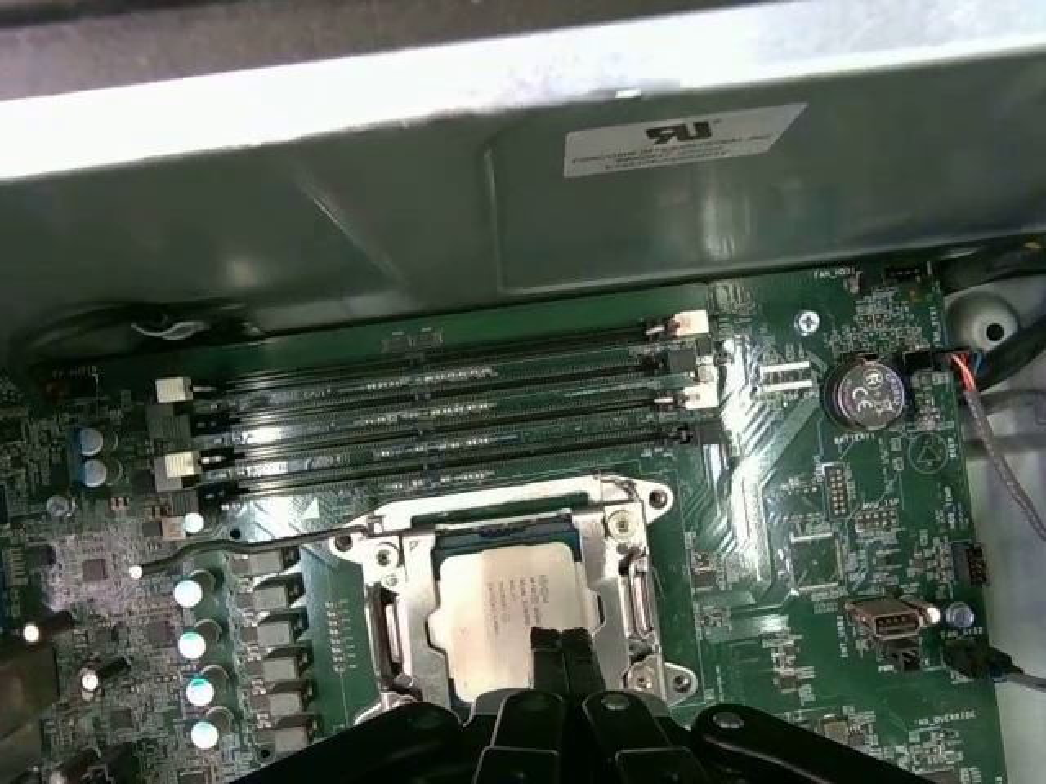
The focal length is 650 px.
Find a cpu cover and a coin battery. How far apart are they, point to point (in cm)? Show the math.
Cpu cover: at (630, 579), depth ≈ 18.7 cm
Coin battery: at (865, 394), depth ≈ 19.0 cm
Offset across the image ≈ 8.8 cm
Depth offset = 19.0 - 18.7 = 0.3 cm
Straight-line distance = √(offset across the image² + depth offset²) = √(8.8² + 0.3²) = 8.8 cm
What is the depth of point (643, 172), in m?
0.097
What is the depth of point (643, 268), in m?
0.179
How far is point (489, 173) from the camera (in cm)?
9.1
